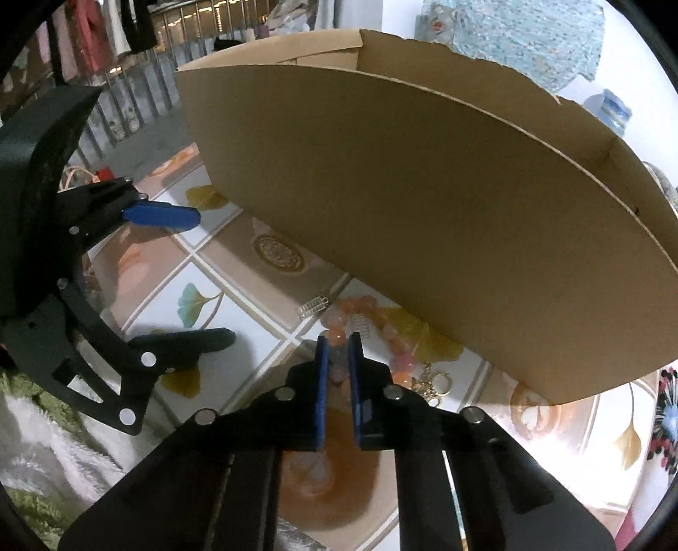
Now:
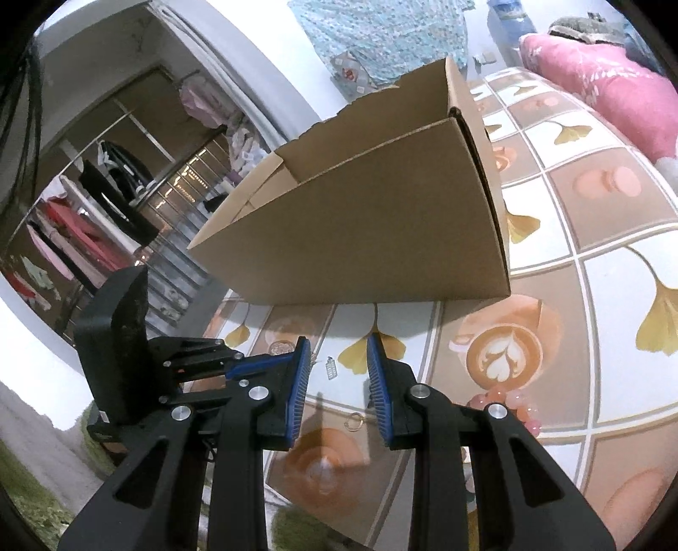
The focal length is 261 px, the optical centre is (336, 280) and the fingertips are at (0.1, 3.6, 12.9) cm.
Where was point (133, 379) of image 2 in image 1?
[28, 253]
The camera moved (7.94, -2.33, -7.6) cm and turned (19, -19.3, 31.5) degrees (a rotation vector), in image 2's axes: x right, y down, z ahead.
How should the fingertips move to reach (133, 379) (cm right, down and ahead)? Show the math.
In image 1: (28, 253)
Lens distortion: too large to triangulate
Estimated depth: about 11.3 cm
Right of the camera: about -12.2 cm
Down from the camera: about 6.0 cm
Offset = (right, down, depth) - fingertips = (-12.2, 6.0, 11.3) - (0.1, 3.6, 12.9) = (-12.3, 2.4, -1.6) cm
Between the fingers? no
